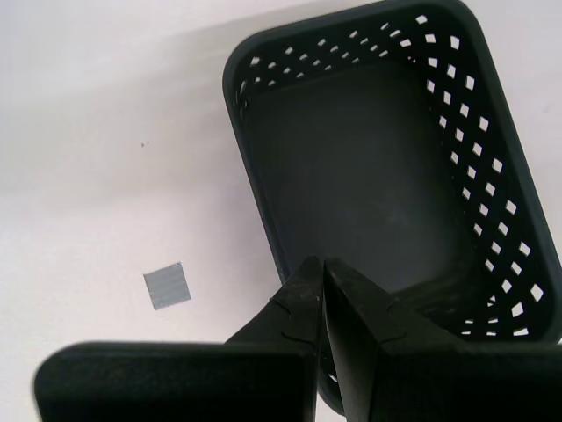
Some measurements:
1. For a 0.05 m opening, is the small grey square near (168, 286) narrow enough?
Yes.
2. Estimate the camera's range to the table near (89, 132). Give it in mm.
210 mm.
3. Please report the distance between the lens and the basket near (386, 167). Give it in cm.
22.3 cm.
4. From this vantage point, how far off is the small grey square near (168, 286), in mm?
210 mm.
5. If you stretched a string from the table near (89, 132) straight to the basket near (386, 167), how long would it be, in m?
0.188 m.
